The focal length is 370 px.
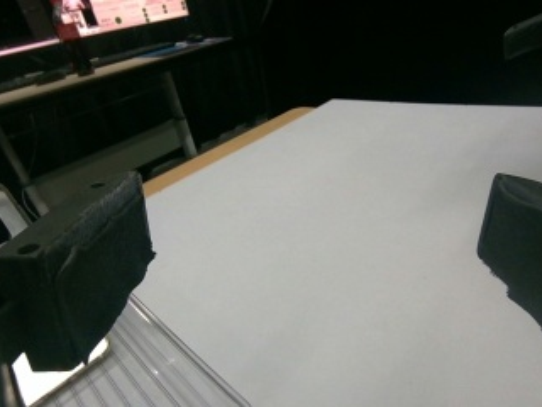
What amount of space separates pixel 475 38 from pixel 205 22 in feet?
5.771

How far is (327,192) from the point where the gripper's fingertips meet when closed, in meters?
0.302

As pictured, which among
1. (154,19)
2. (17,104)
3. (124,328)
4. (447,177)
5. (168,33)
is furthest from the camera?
(168,33)

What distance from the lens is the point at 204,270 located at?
1.094 ft

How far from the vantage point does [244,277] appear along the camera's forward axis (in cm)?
31.4

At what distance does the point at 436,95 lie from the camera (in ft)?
3.923

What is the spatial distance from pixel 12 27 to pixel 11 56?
103 millimetres

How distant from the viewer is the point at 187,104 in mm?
2415

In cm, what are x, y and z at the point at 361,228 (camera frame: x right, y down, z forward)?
(8.5, 2.3, 34.1)

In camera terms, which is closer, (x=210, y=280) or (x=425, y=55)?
(x=210, y=280)

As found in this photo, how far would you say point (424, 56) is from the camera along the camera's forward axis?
1.173 m

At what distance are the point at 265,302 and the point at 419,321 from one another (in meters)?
0.112

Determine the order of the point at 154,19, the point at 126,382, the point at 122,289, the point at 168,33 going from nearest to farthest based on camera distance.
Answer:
the point at 122,289
the point at 126,382
the point at 154,19
the point at 168,33

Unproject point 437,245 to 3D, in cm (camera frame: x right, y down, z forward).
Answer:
(14.0, 3.5, 30.1)

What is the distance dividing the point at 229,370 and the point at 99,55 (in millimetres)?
1976

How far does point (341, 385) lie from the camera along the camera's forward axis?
213 mm

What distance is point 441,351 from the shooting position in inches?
8.57

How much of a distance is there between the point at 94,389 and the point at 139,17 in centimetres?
177.1

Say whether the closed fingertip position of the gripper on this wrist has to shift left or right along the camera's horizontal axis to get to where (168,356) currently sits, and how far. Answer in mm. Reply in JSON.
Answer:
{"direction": "left", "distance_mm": 86}

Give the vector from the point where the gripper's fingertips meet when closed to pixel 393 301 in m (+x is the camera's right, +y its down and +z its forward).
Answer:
(0.073, 0.068, 0.148)

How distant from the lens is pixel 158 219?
0.432 metres

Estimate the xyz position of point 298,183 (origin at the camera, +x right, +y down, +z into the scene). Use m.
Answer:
(0.034, -0.023, 0.441)

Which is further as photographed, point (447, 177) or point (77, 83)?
point (77, 83)

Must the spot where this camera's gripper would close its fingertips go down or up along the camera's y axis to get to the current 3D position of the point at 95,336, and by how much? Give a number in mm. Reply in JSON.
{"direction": "down", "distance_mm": 25}

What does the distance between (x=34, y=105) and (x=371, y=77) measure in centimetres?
110.6

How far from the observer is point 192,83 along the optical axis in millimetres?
2402

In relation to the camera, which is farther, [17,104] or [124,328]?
[17,104]
